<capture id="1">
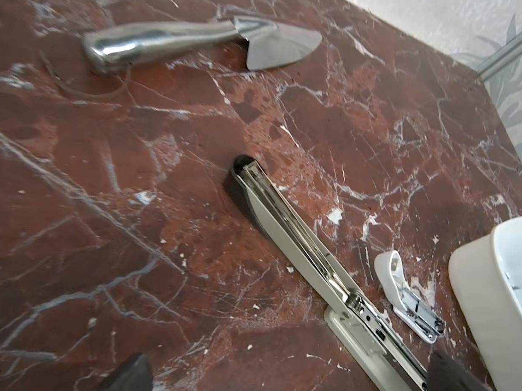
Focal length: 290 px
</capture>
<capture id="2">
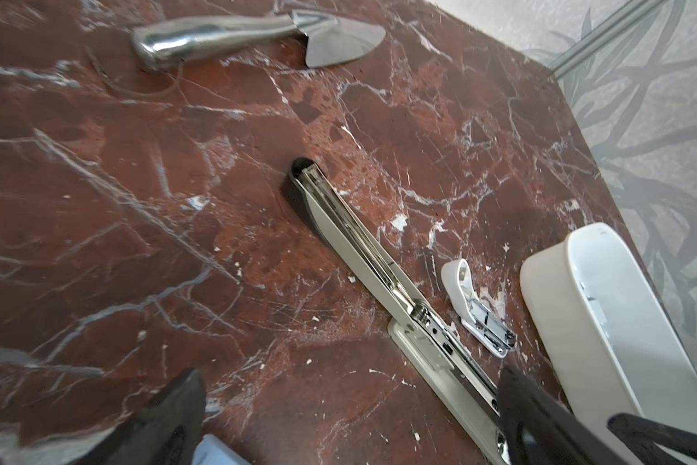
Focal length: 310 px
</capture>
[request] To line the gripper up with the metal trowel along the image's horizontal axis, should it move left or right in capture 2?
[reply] left
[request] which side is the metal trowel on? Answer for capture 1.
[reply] left
